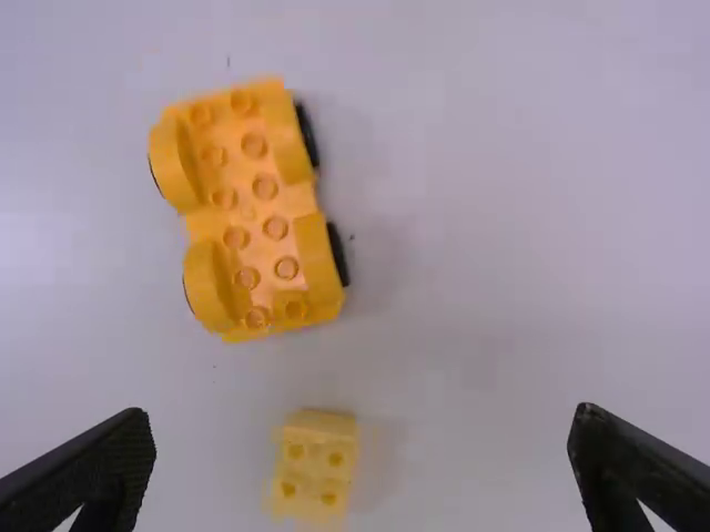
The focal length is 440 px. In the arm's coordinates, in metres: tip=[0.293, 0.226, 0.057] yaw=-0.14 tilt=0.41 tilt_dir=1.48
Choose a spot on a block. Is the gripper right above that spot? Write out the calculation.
Block: at (230, 157)
Where the gripper would land: (364, 342)
Offset right in the picture: about -0.049 m
Offset up in the picture: about 0.074 m
Picture right, in the arm's axes = (cos(yaw), sin(yaw)) = (cos(-0.14), sin(-0.14)) = (0.990, -0.140)
Picture up, in the arm's axes = (-sin(yaw), cos(yaw)) = (0.140, 0.990)
Move = offset right * picture right + offset up * picture up = -0.049 * (0.990, -0.140) + 0.074 * (0.140, 0.990) = (-0.038, 0.080) m
Target = tip + move = (0.293, 0.226) + (-0.038, 0.080) = (0.255, 0.306) m
Distance to move = sqrt((-0.038)^2 + 0.080^2) = 0.089 m
Lined up (within 0.02 m)? 0.089 >= 0.02, so no
